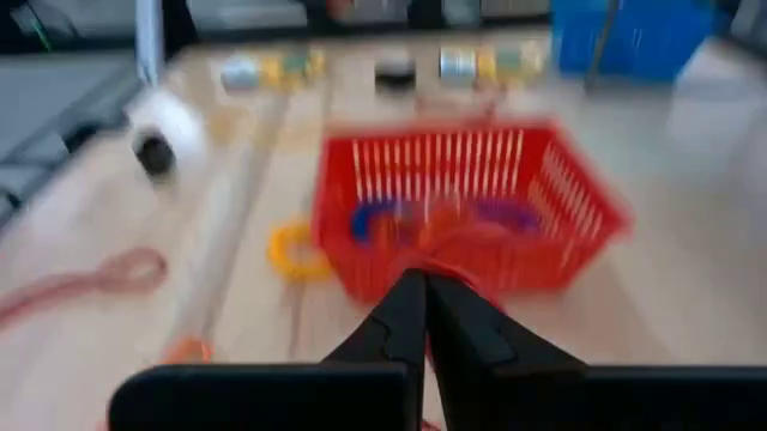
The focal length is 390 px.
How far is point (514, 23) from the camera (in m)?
0.568
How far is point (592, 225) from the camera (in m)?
0.202
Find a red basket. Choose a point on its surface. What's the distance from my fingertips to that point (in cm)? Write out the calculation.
Where the fingertips would meet: at (423, 282), depth ≈ 10.9 cm
Red basket: at (499, 161), depth ≈ 27.5 cm
Forward = object depth - fingertip depth = 27.5 - 10.9 = 16.6 cm
Right of the fingertips ≈ 7.0 cm
Down from the fingertips ≈ -5.8 cm
Distance = √(forward² + right² + down²) = √(16.6² + 7.0² + (-5.8)²) = 18.9 cm
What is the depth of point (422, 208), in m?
0.264
